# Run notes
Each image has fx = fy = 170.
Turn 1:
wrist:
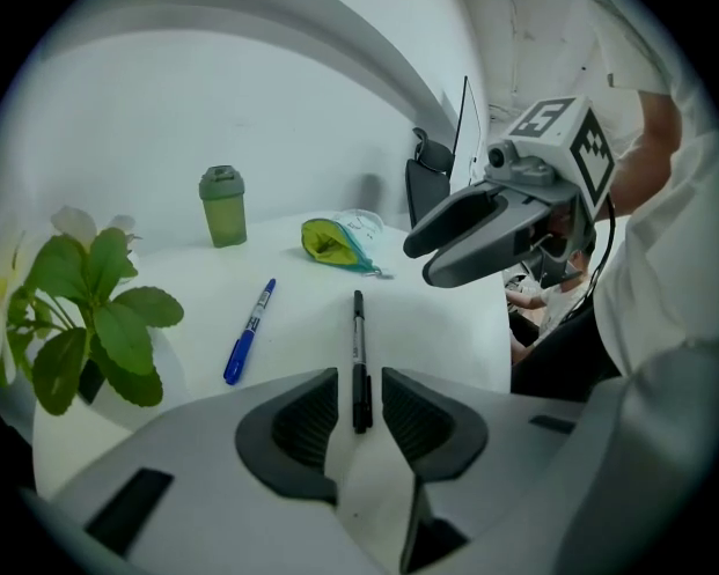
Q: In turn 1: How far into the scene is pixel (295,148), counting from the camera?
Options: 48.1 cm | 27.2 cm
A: 48.1 cm
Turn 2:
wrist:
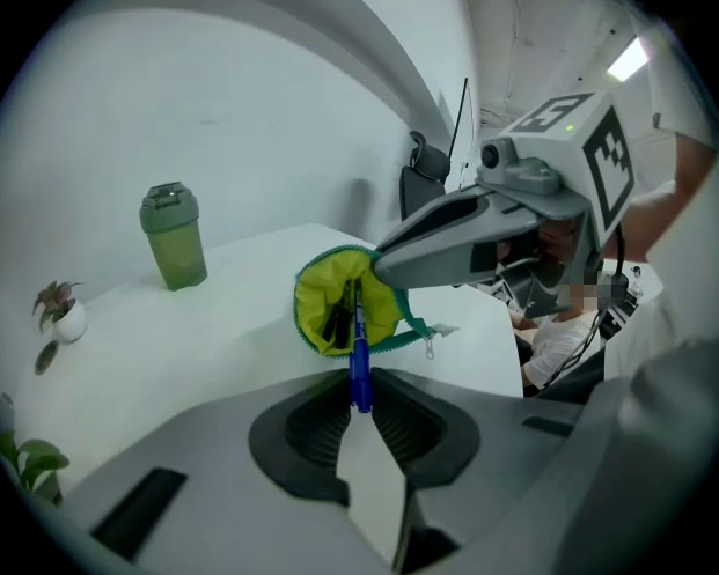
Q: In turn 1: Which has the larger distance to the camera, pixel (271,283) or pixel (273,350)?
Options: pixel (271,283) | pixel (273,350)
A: pixel (271,283)
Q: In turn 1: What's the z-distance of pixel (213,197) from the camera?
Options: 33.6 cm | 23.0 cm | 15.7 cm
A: 23.0 cm
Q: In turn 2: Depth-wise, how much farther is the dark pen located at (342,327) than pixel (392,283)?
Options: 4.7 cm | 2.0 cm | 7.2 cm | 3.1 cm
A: 3.1 cm
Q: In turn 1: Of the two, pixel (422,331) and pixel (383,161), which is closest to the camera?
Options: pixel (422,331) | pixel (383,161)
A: pixel (422,331)
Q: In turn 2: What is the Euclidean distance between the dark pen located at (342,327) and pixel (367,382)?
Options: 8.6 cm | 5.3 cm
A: 5.3 cm
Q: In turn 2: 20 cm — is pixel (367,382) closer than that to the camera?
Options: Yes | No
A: Yes
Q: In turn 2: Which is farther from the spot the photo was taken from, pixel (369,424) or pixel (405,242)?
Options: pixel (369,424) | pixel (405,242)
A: pixel (369,424)
